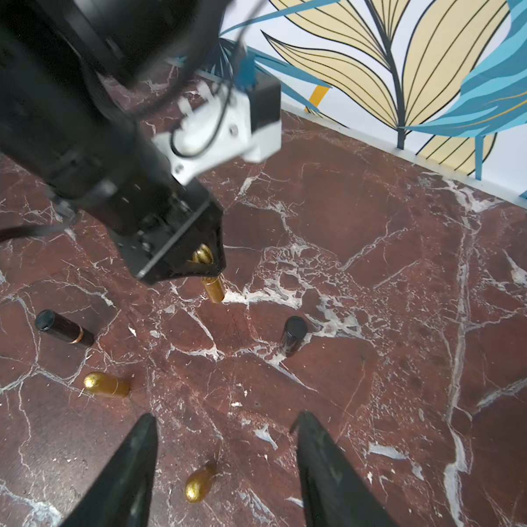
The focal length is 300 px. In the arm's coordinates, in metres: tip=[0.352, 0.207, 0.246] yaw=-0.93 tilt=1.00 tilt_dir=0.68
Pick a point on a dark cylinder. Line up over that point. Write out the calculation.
Dark cylinder: at (51, 323)
Where the gripper would land: (236, 441)
Error right in the image ≈ -0.174 m
Error up in the image ≈ 0.089 m
Image right, in the arm's axes = (cos(yaw), sin(yaw)) = (cos(-0.93), sin(-0.93)) = (0.598, -0.802)
Image up, in the arm's axes = (-sin(yaw), cos(yaw)) = (0.802, 0.598)
Move = error right × image right + error up × image up = -0.174 × (0.598, -0.802) + 0.089 × (0.802, 0.598) = (-0.033, 0.193) m
New position = tip + move = (0.352, 0.207) + (-0.033, 0.193) = (0.319, 0.400) m
Distance to move = √((-0.033)² + 0.193²) = 0.196 m
Lined up before moving (within 0.02 m)? 0.196 ≥ 0.02, so no
